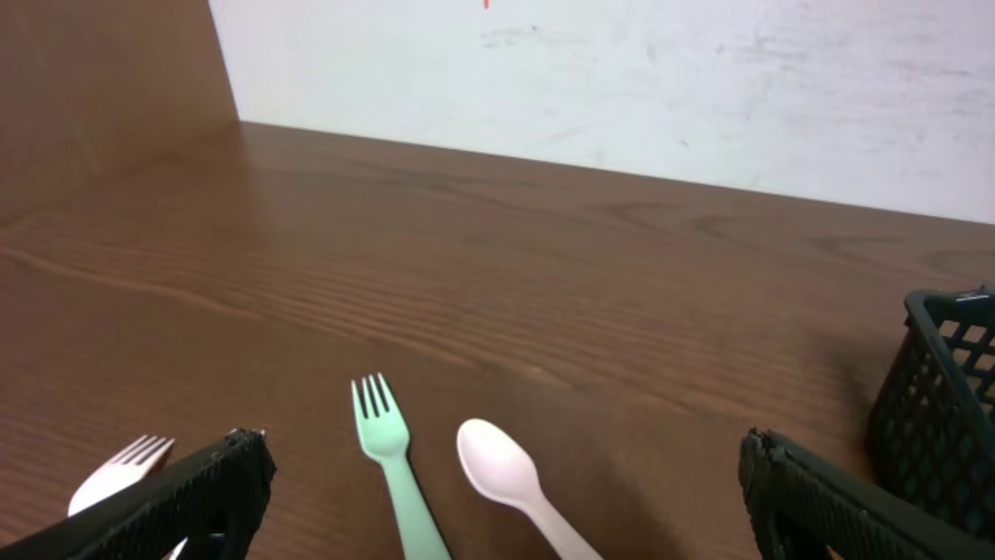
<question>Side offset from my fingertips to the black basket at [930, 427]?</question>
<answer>18.9 centimetres right</answer>
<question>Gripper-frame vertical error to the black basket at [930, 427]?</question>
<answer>8.2 centimetres down</answer>
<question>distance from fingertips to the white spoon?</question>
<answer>17.8 centimetres</answer>
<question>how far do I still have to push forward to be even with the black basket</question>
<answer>9.8 centimetres</answer>
